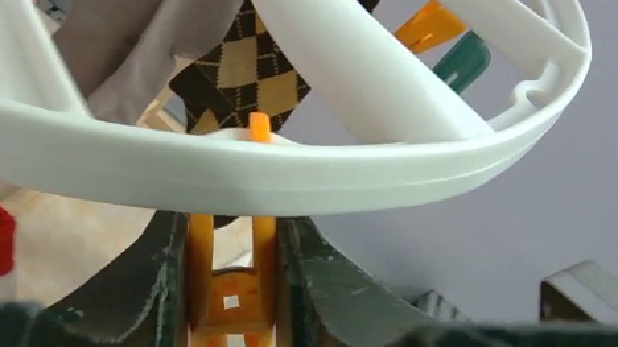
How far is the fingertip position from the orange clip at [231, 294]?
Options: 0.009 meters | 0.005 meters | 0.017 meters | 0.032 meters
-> 0.032 meters
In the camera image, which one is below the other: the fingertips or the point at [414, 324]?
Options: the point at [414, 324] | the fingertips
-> the point at [414, 324]
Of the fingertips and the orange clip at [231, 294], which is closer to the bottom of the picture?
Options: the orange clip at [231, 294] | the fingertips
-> the orange clip at [231, 294]
